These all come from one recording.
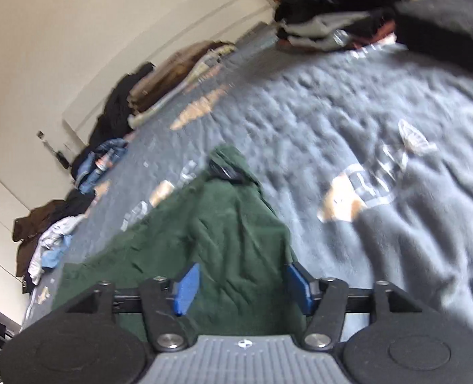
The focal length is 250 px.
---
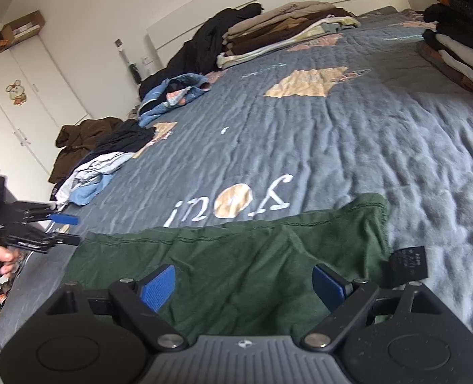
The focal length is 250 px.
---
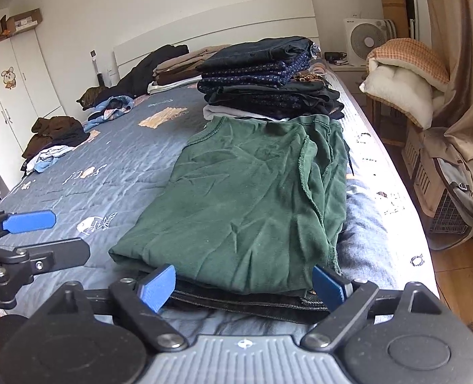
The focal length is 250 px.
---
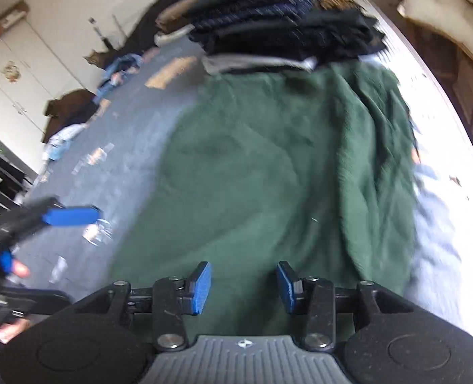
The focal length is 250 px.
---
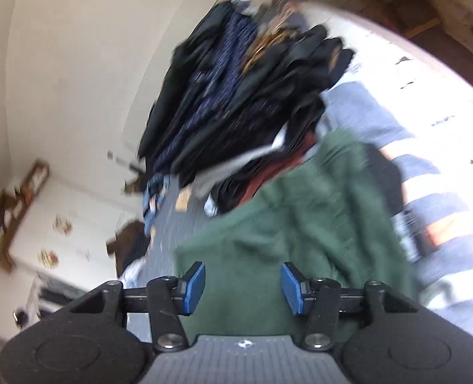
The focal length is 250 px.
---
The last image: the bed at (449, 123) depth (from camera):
17.7 cm
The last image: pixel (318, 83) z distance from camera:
33.1 cm
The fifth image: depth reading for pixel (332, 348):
5.2 cm
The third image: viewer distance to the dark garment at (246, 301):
23.4 cm
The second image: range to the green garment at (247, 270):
22.2 cm
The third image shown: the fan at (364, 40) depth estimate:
127.8 cm
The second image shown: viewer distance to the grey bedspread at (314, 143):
35.8 cm
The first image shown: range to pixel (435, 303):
10.1 cm
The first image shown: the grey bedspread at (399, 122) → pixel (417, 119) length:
2.1 cm
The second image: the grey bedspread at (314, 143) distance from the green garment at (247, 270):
22.7 cm
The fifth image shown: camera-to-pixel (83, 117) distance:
198.2 cm
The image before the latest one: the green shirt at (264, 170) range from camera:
21.6 cm
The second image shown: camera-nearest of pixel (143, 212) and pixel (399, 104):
pixel (399, 104)
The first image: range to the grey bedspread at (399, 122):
20.6 cm
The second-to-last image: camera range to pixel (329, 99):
20.9 cm
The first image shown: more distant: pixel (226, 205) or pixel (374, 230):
pixel (226, 205)
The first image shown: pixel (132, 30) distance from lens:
141.7 cm
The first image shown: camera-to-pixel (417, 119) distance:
19.3 cm
